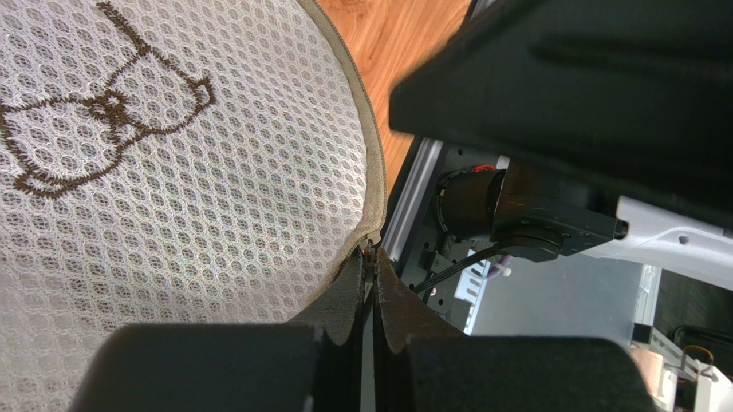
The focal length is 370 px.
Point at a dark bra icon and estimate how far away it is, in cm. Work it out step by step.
Position in the image: (151, 100)
Opposite edges: (22, 190), (158, 50)
Size in pixels = √((158 − 22)² + (190 − 50)²) = 195 px
True size ≈ 5.5 cm
Depth = focal length × true size ÷ size in pixels = 370 × 5.5 ÷ 195 = 10.4 cm
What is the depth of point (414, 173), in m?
0.349
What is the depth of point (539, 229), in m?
0.251
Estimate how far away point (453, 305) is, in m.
0.365
